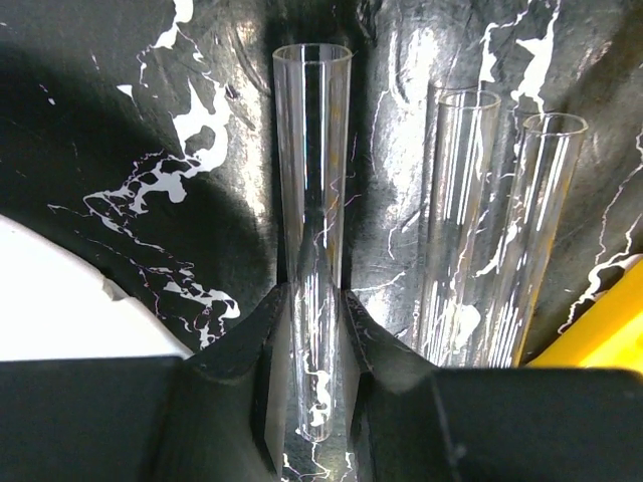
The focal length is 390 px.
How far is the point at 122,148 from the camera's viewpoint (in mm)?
117

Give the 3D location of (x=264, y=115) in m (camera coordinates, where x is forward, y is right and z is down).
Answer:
(0.110, -0.016, -0.036)

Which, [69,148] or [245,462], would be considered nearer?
[245,462]

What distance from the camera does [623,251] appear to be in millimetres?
137

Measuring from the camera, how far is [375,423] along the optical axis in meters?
0.06

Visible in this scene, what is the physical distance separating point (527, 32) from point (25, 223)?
0.17 m

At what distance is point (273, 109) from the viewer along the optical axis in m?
0.11

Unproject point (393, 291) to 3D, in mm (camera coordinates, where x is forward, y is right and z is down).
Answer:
(152, 27, 18)

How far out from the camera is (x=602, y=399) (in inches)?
1.29

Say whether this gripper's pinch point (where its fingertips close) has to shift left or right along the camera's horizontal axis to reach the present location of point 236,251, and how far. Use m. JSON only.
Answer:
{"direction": "left", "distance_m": 0.029}

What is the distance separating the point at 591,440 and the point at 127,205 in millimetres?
134

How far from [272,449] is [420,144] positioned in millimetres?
88

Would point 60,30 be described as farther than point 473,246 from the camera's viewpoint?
No

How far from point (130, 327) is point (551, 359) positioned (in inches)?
6.43

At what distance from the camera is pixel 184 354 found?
0.353ft

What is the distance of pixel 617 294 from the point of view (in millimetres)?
144

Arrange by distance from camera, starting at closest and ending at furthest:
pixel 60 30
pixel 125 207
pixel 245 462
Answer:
1. pixel 245 462
2. pixel 60 30
3. pixel 125 207

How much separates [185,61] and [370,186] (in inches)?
2.46

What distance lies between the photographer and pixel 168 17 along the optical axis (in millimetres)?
95

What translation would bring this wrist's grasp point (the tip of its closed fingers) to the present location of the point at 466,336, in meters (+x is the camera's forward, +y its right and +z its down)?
(0.017, 0.063, 0.020)

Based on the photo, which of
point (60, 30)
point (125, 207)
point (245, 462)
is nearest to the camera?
point (245, 462)

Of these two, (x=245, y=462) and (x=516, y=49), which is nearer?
(x=245, y=462)

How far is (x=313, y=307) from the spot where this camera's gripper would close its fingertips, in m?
0.008

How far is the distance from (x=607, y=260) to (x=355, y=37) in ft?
0.39

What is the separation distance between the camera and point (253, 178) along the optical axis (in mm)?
122

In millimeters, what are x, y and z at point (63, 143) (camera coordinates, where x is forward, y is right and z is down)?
(116, -78, -30)

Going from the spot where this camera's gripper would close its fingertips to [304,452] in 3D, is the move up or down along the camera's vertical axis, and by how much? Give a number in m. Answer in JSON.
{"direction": "down", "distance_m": 0.107}
